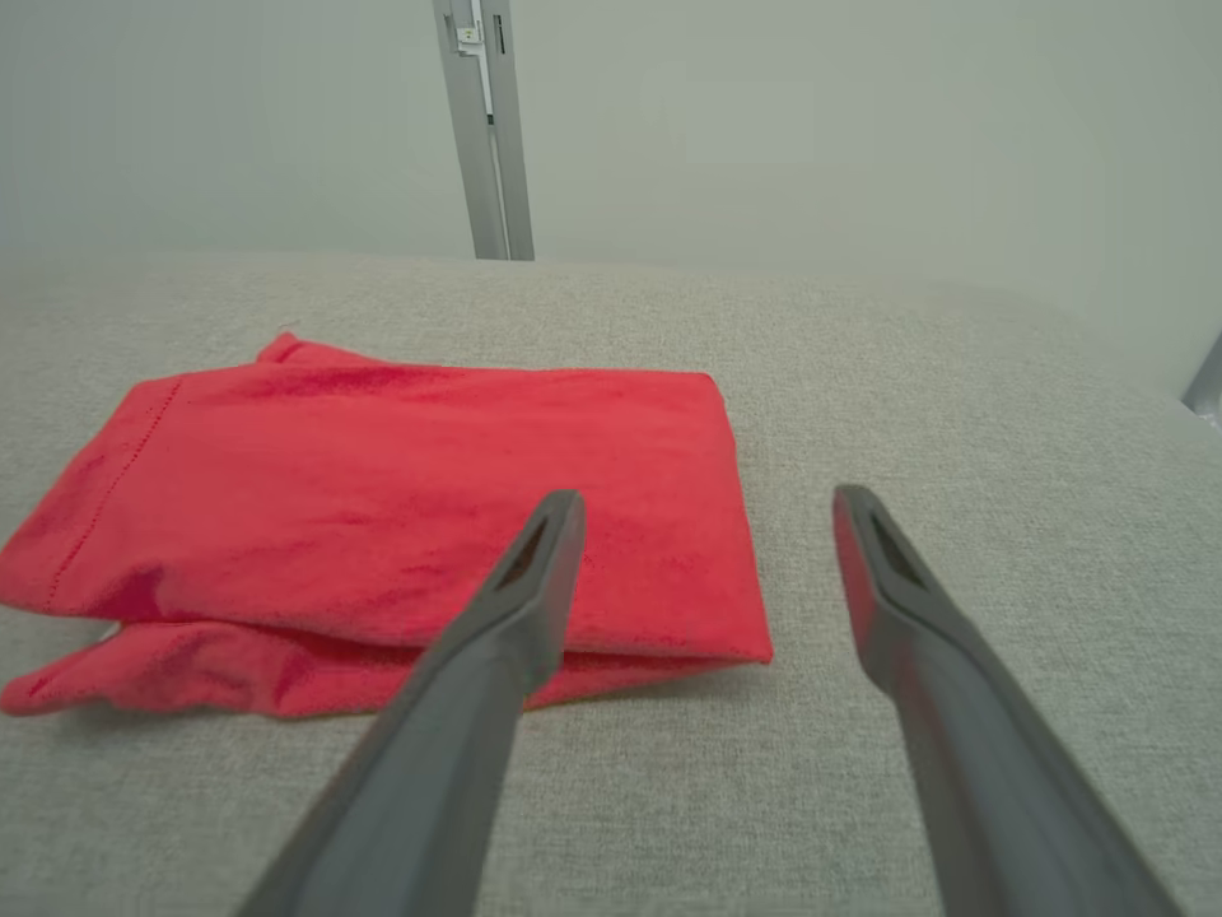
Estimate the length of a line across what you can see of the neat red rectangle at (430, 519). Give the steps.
Actual size ~ 22.4 cm
Edge pixels: (11, 538), (743, 506)
Apparent size = sqrt((743 - 11)**2 + (538 - 506)**2) = 733 px
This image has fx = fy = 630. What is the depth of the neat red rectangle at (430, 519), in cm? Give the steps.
Distance from the camera = focal length * actual size / apparent size = 630 * 22.4 / 733 = 19.3 cm
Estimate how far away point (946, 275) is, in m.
0.797
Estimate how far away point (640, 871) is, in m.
0.161
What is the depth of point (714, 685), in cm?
19.5
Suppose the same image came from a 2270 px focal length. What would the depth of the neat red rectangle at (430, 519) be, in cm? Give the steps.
Distance from the camera = focal length * actual size / apparent size = 2270 * 22.4 / 733 = 69.4 cm
